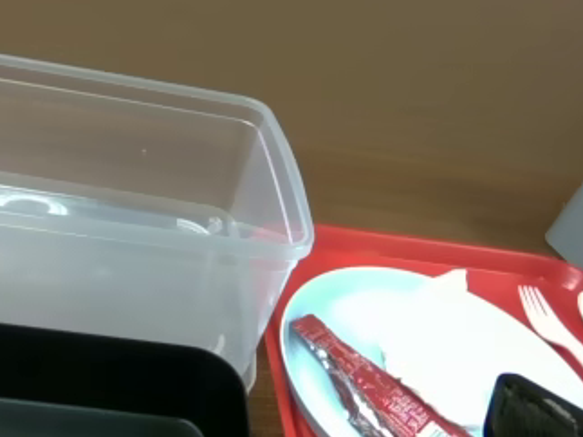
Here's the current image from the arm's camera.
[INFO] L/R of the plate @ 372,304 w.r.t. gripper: Right
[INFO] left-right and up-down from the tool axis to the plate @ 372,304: Right: 11cm, down: 17cm
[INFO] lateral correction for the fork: Right
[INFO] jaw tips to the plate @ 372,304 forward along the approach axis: 25cm
